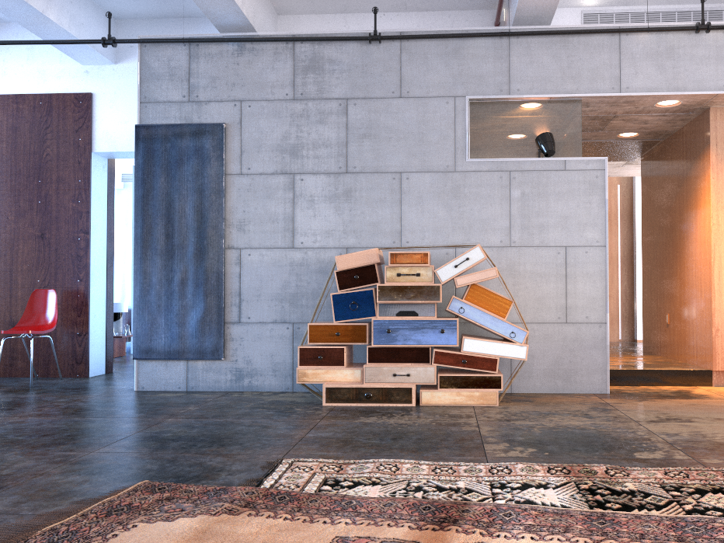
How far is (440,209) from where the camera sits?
6.31 meters

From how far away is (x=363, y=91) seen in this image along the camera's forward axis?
6441 mm

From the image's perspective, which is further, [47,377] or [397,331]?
[47,377]

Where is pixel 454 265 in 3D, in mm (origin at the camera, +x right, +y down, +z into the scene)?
(741, -50, 5497)

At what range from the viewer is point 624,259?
10827mm

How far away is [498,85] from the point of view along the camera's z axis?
20.6 feet

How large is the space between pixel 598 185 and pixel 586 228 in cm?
41

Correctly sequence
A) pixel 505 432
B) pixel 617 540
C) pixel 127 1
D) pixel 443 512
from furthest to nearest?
pixel 127 1, pixel 505 432, pixel 443 512, pixel 617 540

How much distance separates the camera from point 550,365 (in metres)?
6.13

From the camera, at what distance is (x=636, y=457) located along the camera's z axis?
3602mm

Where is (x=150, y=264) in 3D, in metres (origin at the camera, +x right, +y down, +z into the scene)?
(-1.98, -0.06, 6.58)

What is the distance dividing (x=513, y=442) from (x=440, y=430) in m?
0.56

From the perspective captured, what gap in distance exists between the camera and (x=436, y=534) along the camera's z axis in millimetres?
2371

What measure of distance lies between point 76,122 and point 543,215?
5208 mm

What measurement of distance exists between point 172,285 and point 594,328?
3908 millimetres

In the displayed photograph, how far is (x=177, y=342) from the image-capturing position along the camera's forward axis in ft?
21.4

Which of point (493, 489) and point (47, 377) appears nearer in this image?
point (493, 489)

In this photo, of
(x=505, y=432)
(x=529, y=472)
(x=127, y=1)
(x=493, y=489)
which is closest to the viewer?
(x=493, y=489)

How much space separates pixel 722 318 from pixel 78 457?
566 centimetres

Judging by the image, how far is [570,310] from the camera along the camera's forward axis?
20.1 feet

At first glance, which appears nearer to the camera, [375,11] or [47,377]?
[375,11]

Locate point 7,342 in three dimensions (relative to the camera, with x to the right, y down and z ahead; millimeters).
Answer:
(-3906, 783, 7852)

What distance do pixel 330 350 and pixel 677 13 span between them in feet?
16.9
